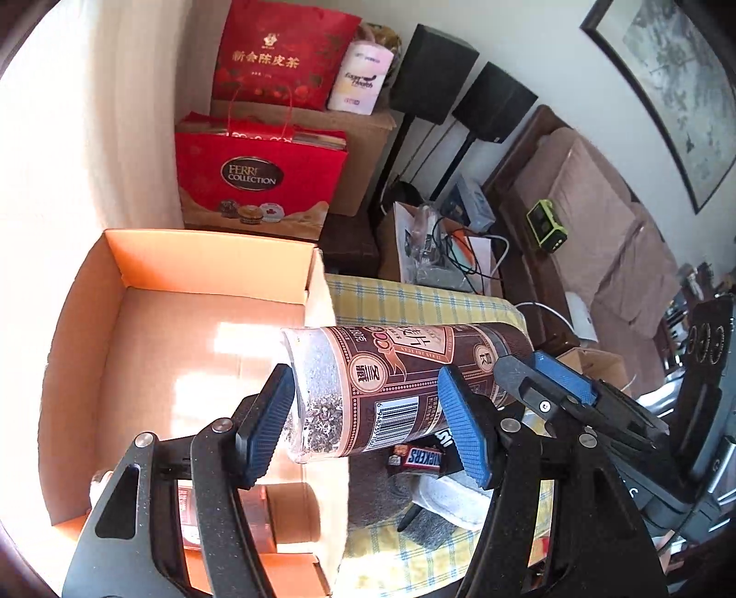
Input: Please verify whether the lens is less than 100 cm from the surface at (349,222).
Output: yes
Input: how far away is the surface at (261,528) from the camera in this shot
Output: 14.2 cm
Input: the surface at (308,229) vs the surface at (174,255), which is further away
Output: the surface at (308,229)
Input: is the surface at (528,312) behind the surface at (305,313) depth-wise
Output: yes
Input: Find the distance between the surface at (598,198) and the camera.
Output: 71.1 cm
